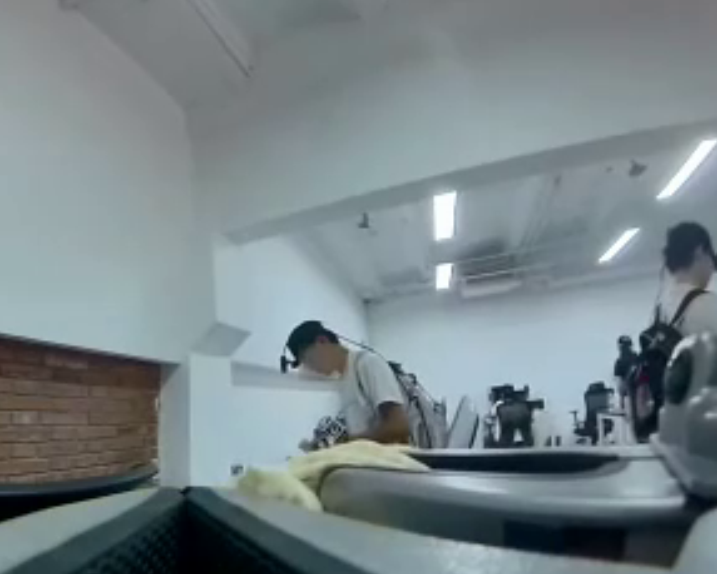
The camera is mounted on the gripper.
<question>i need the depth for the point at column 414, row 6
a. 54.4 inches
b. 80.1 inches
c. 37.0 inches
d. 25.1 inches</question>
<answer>b. 80.1 inches</answer>
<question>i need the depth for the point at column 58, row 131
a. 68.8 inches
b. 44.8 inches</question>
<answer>b. 44.8 inches</answer>
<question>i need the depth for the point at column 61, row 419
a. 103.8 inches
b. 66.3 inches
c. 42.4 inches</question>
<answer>c. 42.4 inches</answer>
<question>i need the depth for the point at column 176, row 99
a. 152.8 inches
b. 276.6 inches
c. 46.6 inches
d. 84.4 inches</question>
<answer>d. 84.4 inches</answer>
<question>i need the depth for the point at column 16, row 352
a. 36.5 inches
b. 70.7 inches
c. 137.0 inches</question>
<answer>a. 36.5 inches</answer>
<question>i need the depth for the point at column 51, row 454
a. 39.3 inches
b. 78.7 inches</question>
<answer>a. 39.3 inches</answer>
